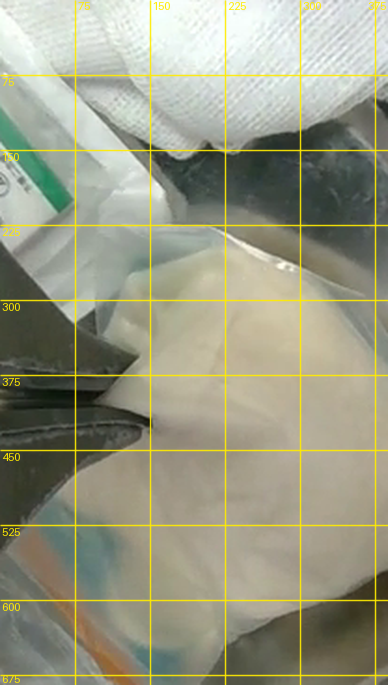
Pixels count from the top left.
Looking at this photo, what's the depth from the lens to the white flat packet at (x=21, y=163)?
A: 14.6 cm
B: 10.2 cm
A: 14.6 cm

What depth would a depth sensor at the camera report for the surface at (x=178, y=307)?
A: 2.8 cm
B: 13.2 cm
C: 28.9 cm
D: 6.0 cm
B: 13.2 cm

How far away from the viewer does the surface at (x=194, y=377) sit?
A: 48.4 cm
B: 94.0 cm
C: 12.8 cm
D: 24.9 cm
C: 12.8 cm

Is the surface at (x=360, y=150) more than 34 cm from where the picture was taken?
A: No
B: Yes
A: No

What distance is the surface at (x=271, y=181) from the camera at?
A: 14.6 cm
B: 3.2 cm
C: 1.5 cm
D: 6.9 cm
A: 14.6 cm

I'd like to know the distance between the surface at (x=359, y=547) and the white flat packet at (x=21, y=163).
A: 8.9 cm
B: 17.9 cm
A: 8.9 cm

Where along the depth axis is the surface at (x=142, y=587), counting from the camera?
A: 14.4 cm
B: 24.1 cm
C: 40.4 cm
A: 14.4 cm

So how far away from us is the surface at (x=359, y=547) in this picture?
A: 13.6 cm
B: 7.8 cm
A: 13.6 cm

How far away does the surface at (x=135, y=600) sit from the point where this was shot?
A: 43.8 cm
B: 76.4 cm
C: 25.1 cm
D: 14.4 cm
D: 14.4 cm

